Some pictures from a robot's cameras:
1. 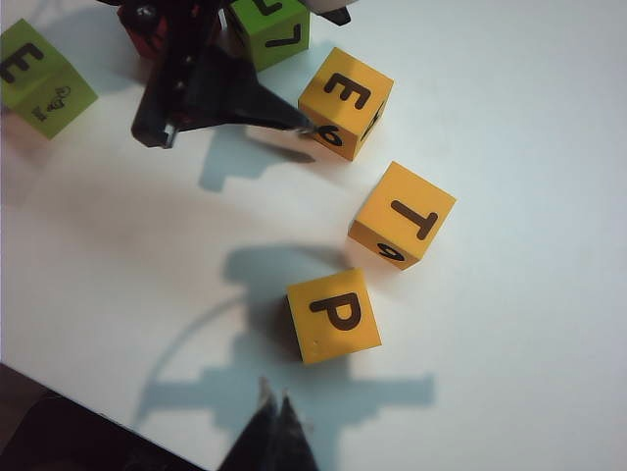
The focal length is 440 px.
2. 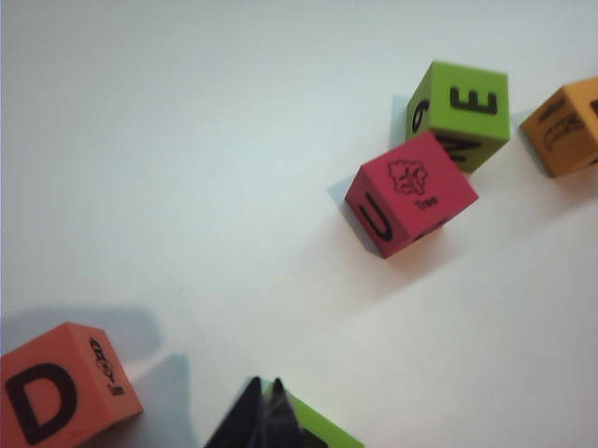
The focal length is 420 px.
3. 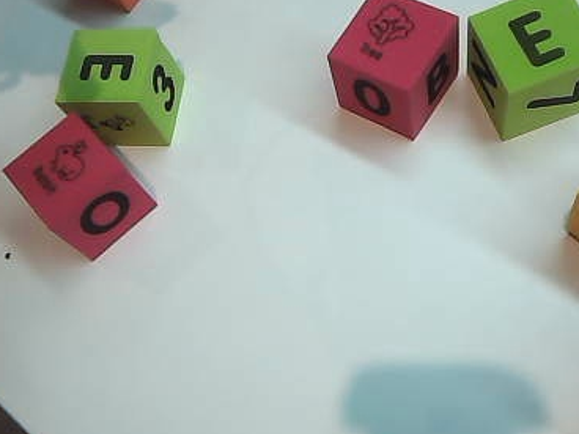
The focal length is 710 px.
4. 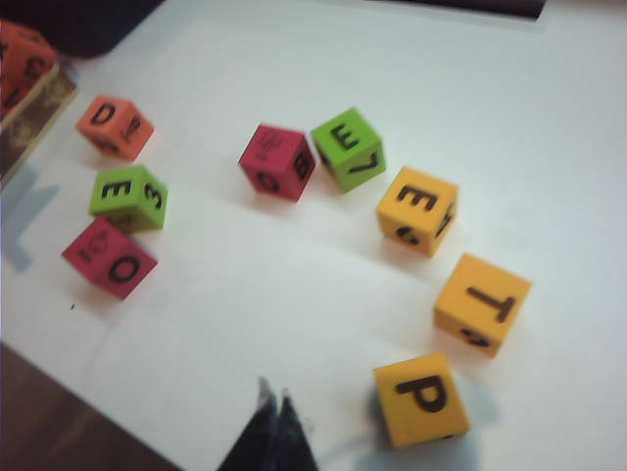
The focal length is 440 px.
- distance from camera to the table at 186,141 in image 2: 29 centimetres
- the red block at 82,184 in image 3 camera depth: 38 centimetres
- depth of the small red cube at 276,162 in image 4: 41 centimetres
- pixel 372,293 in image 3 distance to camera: 38 centimetres
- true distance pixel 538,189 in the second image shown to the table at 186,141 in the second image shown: 25 centimetres
